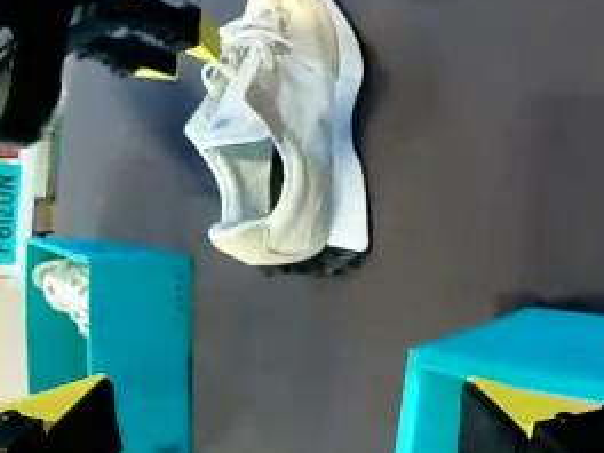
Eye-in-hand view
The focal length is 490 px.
is the spot at pixel x=358, y=90 nearer to camera compared to the spot at pixel x=266, y=110
Answer: no
For the spot at pixel x=126, y=104 and the spot at pixel x=264, y=326, whose distance to the camera is larger? Use a full sentence.
Answer: Measured from the camera, the farther of the spot at pixel x=126, y=104 and the spot at pixel x=264, y=326 is the spot at pixel x=126, y=104.
Give the depth of the spot at pixel x=218, y=193 relative to the camera. Report lengths in cm. Use a full sentence.
Answer: The z-distance from the camera to the spot at pixel x=218, y=193 is 56.2 cm.
The spot at pixel x=19, y=218 and the spot at pixel x=53, y=296: which one is nearer to the camera? Use a full sentence.
Answer: The nearer to the camera, of the spot at pixel x=19, y=218 and the spot at pixel x=53, y=296, is the spot at pixel x=53, y=296.
Please compute the straight-line distance between the spot at pixel x=264, y=326 and the spot at pixel x=53, y=296. Report lengths in cm. Use a full sentence.
Answer: A string stretched from the spot at pixel x=264, y=326 to the spot at pixel x=53, y=296 would measure 38.5 cm.
